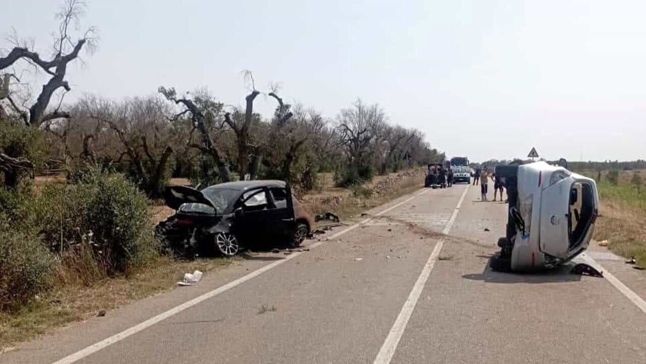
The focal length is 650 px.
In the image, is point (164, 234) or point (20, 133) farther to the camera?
point (20, 133)

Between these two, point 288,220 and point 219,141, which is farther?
point 219,141

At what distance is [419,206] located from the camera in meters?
32.4

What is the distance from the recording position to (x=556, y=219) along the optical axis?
1152cm

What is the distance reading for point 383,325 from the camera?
26.1 ft

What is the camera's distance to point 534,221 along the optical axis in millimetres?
11680

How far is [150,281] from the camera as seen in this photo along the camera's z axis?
1116 cm

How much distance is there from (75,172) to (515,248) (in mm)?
9742

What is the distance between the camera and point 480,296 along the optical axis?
9.95 m

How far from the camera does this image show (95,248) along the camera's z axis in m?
11.4

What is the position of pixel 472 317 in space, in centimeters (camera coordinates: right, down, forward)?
(192, 174, 840)

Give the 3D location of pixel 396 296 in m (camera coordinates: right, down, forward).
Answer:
(1.12, 1.74, 9.91)

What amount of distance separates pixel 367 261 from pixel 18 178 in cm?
891

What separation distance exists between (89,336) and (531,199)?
26.0ft

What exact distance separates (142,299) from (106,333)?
2.20 meters

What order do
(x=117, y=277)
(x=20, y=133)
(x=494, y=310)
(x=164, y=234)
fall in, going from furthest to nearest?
(x=20, y=133)
(x=164, y=234)
(x=117, y=277)
(x=494, y=310)

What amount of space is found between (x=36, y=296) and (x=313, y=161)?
35459mm

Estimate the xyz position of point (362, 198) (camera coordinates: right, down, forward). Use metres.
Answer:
(2.19, 0.94, 36.16)

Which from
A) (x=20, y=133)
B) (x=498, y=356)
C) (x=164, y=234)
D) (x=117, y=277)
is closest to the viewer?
(x=498, y=356)

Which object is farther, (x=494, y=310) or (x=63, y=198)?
(x=63, y=198)

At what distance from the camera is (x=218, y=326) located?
8023mm

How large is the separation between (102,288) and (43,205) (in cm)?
234

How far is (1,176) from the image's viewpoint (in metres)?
16.8
